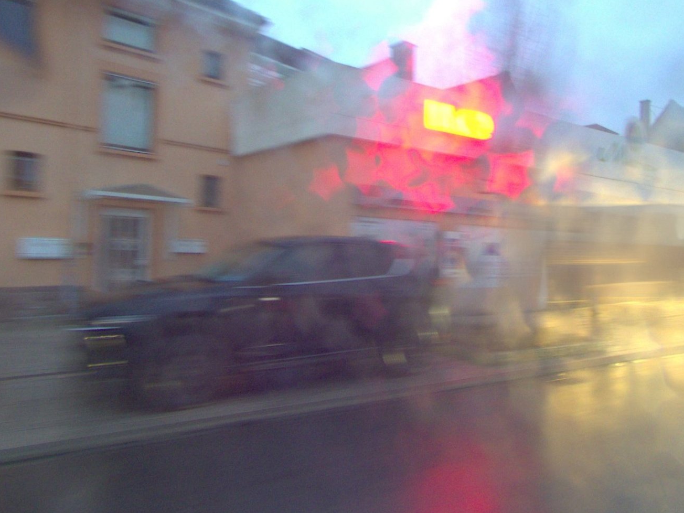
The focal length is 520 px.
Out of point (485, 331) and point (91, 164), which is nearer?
point (485, 331)

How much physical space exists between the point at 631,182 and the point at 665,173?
281 centimetres

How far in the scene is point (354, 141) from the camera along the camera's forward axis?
10804 millimetres

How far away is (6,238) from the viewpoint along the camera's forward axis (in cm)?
1004

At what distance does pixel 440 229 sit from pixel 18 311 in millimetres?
8888

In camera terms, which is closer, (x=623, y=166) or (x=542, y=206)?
(x=542, y=206)

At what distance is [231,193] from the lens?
13149 millimetres

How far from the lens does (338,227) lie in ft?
35.0

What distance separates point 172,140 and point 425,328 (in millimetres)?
8312

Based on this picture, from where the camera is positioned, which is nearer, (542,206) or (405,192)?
(405,192)

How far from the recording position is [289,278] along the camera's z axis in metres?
6.49

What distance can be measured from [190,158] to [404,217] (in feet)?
17.5

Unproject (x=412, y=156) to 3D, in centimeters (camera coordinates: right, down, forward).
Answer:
(159, -219, 1162)

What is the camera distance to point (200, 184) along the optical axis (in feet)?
42.0

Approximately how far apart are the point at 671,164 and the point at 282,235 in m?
14.2

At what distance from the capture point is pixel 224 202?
13076mm

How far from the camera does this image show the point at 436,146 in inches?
463

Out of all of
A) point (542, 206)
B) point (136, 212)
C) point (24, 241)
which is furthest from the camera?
point (542, 206)

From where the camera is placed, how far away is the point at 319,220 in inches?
419

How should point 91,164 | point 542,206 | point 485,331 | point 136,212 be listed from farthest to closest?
point 542,206
point 136,212
point 91,164
point 485,331

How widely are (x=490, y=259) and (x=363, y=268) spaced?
759 centimetres

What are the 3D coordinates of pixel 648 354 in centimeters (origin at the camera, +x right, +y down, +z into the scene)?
(463, 142, 784)

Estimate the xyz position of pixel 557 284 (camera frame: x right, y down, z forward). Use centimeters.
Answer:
(632, 79, 1512)
